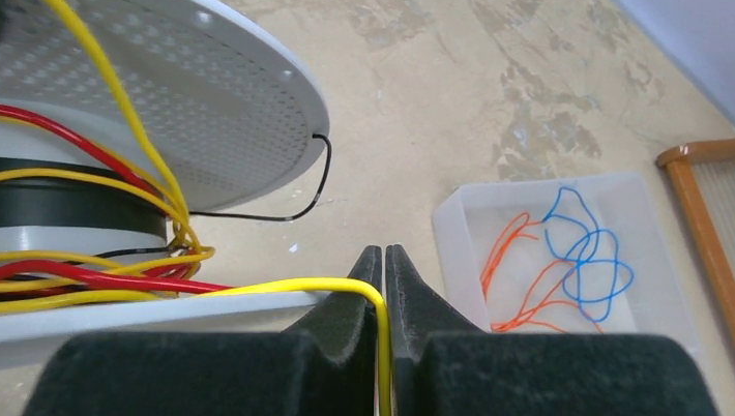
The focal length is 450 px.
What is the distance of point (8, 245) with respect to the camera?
0.366ft

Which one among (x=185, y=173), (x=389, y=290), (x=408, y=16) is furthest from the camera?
(x=408, y=16)

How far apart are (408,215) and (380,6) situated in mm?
209

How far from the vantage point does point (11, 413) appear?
27.2 cm

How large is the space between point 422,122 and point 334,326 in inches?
13.18

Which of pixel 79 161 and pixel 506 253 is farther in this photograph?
pixel 506 253

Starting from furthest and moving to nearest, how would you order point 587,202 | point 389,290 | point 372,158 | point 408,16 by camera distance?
point 408,16
point 587,202
point 372,158
point 389,290

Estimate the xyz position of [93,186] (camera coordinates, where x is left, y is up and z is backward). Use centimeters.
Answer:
(7.5, 0.6, -12.6)

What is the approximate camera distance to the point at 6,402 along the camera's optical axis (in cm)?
27.3

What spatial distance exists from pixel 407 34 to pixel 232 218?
0.237 meters

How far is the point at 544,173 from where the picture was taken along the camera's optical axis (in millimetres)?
410

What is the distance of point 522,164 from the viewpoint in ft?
1.334

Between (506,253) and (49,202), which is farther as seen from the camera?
(506,253)

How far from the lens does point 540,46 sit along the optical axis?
45.8 cm

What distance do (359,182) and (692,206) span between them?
0.315m

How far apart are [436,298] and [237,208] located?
26.5 centimetres

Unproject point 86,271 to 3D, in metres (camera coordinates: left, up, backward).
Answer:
(0.070, -0.016, -0.114)

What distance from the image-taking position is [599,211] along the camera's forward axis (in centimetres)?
40.2

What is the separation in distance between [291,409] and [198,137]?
0.423 ft

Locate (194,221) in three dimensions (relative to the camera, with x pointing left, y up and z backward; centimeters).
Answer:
(12.4, -1.0, -32.8)

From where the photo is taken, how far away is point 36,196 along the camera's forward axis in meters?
0.117

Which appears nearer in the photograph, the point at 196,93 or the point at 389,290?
the point at 389,290

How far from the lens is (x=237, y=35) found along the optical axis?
0.101 m
